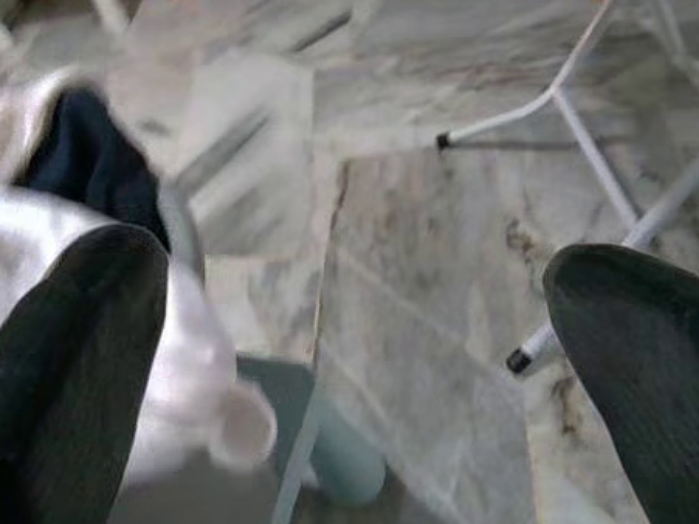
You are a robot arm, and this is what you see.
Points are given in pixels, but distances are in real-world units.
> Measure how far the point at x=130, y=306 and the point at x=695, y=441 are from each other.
The Euclidean distance from the point at x=130, y=306 to the point at x=695, y=441 measures 69 millimeters.
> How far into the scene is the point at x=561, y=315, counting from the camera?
The distance from the camera to the point at x=561, y=315 is 103 millimeters.
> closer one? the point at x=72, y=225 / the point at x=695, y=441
Looking at the point at x=72, y=225 and the point at x=695, y=441, the camera sits closer to the point at x=695, y=441.
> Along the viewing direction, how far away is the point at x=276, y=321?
Along the camera's viewing axis, the point at x=276, y=321 is 1061 millimeters out.
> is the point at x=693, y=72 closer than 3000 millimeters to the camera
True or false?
True
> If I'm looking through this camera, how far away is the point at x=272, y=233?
The point at x=272, y=233 is at a depth of 1191 millimeters.
